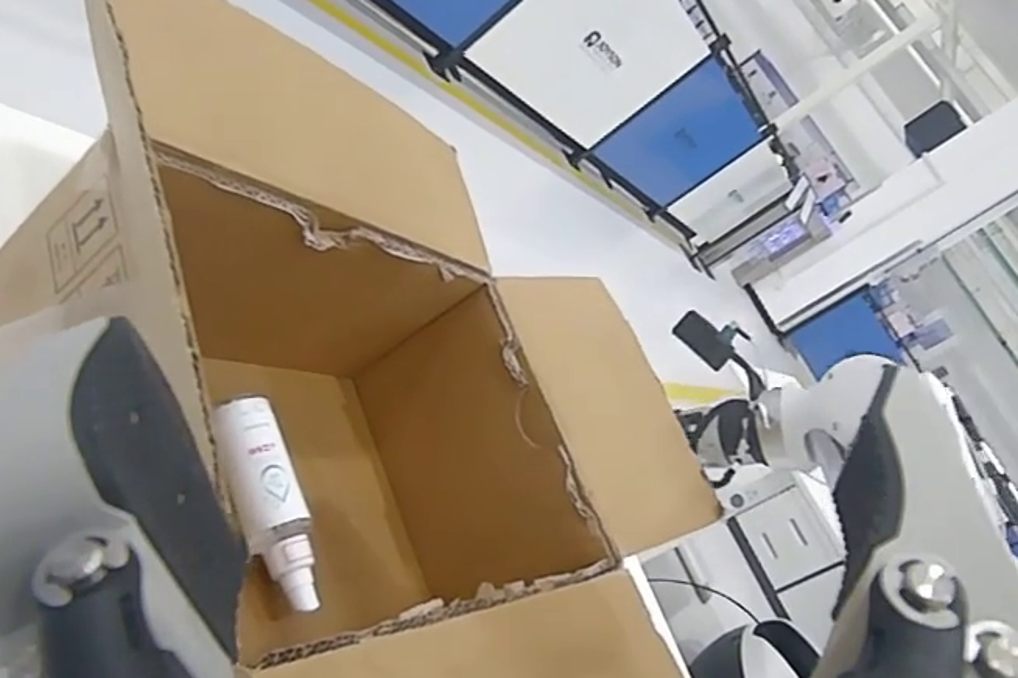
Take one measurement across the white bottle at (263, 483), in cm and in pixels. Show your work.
Physical size: about 13.7 cm
Opposite edges: (234, 399), (307, 611)
Apparent size = sqrt((307 - 234)^2 + (611 - 399)^2) = 224 px
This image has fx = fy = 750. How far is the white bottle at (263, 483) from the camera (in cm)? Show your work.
Depth = focal length * physical size / apparent size = 750 * 13.7 / 224 = 45.9 cm
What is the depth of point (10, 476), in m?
0.083
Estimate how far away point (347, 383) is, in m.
0.618
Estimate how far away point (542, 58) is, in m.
3.472
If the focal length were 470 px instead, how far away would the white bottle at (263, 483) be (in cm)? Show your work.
Depth = focal length * physical size / apparent size = 470 * 13.7 / 224 = 28.7 cm
